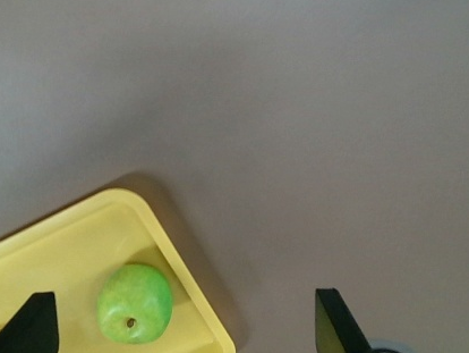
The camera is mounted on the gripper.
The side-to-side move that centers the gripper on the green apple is 2.6 in to the left.
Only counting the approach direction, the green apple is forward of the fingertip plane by 10.4 in.
